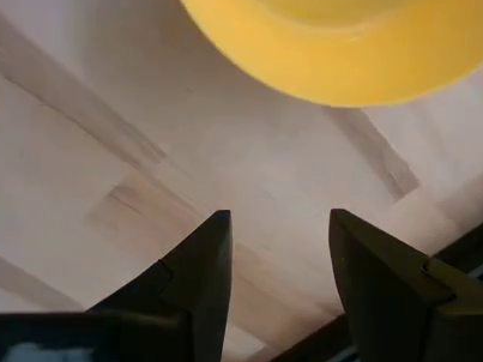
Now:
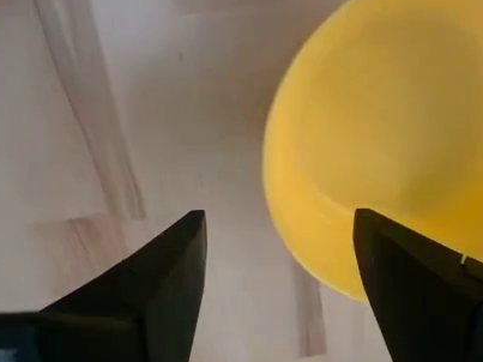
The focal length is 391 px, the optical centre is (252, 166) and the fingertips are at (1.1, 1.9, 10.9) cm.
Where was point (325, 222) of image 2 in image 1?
[339, 48]
